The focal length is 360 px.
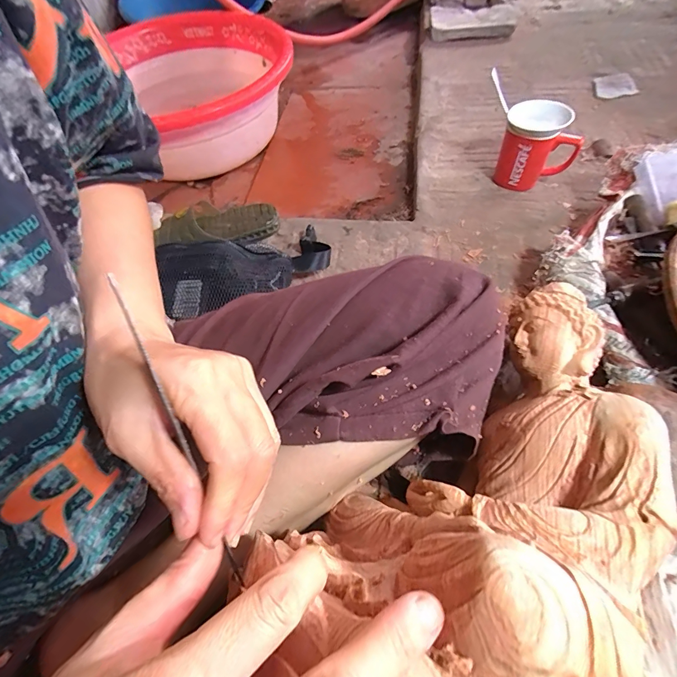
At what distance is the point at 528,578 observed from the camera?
0.397 feet

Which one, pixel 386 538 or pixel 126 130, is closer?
pixel 386 538

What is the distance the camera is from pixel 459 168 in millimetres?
667

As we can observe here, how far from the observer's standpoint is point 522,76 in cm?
79.7

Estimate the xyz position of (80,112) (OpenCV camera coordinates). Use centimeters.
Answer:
(-15.1, -13.2, 21.2)

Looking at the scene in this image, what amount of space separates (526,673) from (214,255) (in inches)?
16.90

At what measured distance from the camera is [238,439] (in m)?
0.16

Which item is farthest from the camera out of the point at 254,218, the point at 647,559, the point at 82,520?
the point at 254,218

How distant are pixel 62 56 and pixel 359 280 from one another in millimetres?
210

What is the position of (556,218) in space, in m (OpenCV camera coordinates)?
(0.342, -0.187, 0.567)

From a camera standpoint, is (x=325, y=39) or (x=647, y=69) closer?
(x=647, y=69)

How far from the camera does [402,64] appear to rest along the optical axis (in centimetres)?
101.3

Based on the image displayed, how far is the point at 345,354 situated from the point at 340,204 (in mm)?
515

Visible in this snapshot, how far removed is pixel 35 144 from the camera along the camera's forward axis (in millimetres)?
179

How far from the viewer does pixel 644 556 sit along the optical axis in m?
0.18

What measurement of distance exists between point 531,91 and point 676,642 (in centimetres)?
91.1

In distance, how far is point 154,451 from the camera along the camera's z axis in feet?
0.53

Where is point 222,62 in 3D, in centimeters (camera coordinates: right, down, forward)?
(-29.6, -70.6, 92.8)

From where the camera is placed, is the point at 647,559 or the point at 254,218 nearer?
the point at 647,559

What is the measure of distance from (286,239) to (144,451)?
47.2cm

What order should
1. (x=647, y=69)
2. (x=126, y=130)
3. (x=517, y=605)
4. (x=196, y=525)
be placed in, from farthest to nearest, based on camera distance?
(x=647, y=69) > (x=126, y=130) > (x=196, y=525) > (x=517, y=605)

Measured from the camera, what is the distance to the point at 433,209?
602mm

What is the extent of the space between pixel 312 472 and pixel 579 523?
0.511 ft
